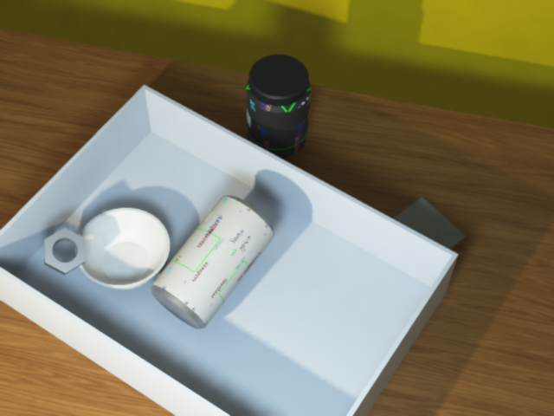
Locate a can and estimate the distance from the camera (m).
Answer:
[213,261], 0.926 m

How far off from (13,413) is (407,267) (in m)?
0.411

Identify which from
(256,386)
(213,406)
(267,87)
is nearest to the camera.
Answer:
(213,406)

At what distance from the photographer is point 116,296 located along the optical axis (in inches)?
38.77

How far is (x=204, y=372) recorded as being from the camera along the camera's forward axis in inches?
37.01

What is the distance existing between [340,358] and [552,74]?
0.564 m

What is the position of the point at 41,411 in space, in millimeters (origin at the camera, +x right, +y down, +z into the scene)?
(-221, 191, 918)

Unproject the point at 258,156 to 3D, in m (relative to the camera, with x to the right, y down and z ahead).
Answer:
(-0.019, -0.053, 1.010)

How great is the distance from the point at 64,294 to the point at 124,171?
0.161m

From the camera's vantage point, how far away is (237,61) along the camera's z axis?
1.416m

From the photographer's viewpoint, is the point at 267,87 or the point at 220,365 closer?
the point at 220,365

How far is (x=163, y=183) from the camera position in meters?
1.065

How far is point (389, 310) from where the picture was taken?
3.219ft

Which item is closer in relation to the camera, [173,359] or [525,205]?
[173,359]

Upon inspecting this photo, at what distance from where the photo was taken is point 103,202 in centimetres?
104.9

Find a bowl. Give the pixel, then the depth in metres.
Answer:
(124, 248), 1.013 metres

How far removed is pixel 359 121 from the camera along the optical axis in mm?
1122

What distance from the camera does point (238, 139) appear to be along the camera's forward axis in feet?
3.312

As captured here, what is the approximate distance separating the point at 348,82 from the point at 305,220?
41.4cm
